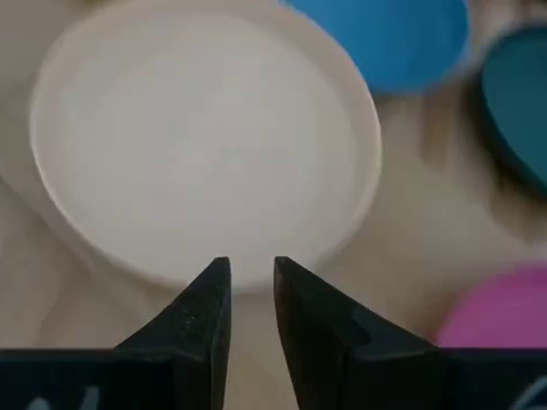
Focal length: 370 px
### I need to center on the blue plate at x=533, y=83. Shift left or right?
right

### How far does the TCP still need to travel forward to reach the level of the blue plate at x=533, y=83, in metres?
0.254 metres

### Does the robot need to move its hand up or down, as its camera sees things, to point at the blue plate at x=533, y=83?
up

